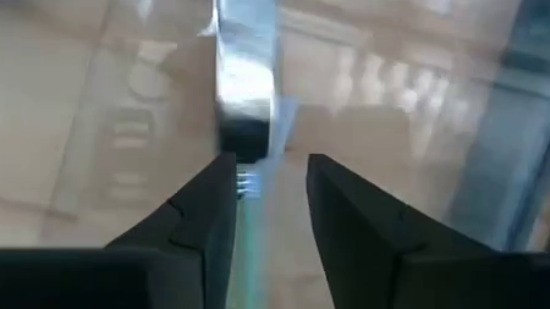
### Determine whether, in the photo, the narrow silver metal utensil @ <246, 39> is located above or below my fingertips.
Above

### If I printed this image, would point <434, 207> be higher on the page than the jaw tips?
No

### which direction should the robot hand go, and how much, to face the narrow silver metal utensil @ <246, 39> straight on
Left 0.8 centimeters, up 3.3 centimeters

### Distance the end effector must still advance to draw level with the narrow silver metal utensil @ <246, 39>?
~1.6 centimeters

